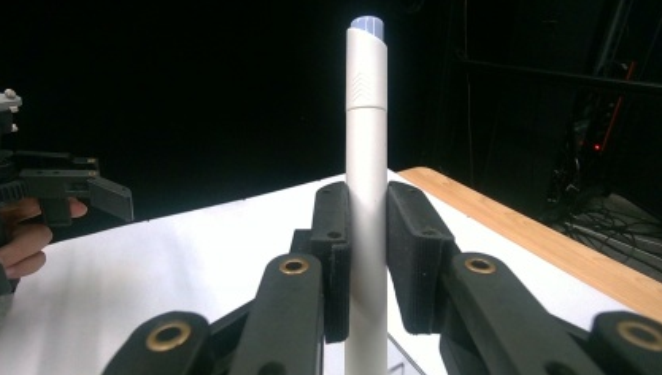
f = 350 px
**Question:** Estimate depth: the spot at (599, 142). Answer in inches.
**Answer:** The depth is 67.4 inches.

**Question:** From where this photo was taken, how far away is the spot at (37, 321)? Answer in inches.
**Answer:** It's 12.0 inches away.

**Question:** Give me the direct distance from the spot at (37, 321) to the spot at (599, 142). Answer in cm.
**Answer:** I'd say 215.7 centimetres.

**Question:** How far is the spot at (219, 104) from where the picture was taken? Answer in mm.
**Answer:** It's about 780 millimetres away.

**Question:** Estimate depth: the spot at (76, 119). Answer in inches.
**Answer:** Somewhere near 25.8 inches.

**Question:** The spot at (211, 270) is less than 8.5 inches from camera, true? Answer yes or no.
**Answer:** no

